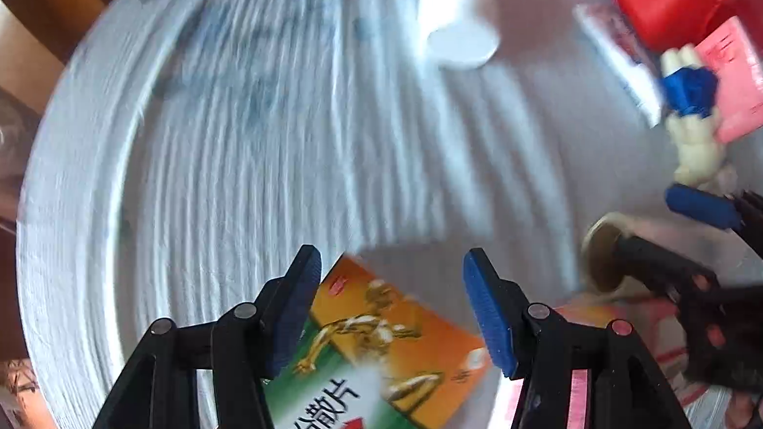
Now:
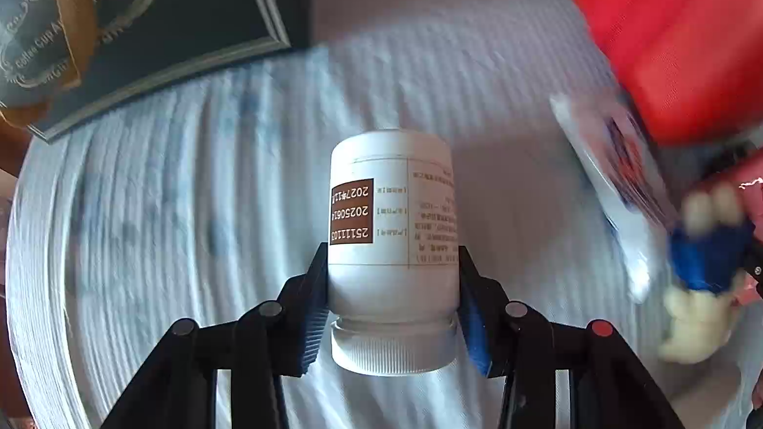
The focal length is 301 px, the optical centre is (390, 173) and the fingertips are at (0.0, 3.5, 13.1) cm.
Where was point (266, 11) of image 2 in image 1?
out of view
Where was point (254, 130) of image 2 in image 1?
out of view
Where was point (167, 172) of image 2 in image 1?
out of view
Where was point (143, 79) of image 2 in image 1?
out of view
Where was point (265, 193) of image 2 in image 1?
[403, 8]
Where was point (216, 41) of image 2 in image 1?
out of view
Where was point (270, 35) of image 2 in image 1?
out of view
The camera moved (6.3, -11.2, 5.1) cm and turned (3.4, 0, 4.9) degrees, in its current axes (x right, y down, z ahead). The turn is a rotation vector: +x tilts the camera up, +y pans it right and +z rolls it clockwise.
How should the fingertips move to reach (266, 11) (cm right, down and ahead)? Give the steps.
Same point in image 1: out of view, so can't triangulate
Estimated depth ~ 14.7 cm
Right of the camera ~ -7.2 cm
Down from the camera ~ -9.5 cm
Offset = (right, down, depth) - fingertips = (-7.2, -9.5, 14.7) - (0.0, 3.5, 13.1) = (-7.2, -13.0, 1.6) cm
Between the fingers? no
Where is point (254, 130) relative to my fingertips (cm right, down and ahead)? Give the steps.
Same point in image 1: out of view, so can't triangulate
Estimated depth ~ 15.2 cm
Right of the camera ~ -7.5 cm
Down from the camera ~ -2.4 cm
Offset = (right, down, depth) - fingertips = (-7.5, -2.4, 15.2) - (0.0, 3.5, 13.1) = (-7.5, -5.9, 2.1) cm
Between the fingers? no
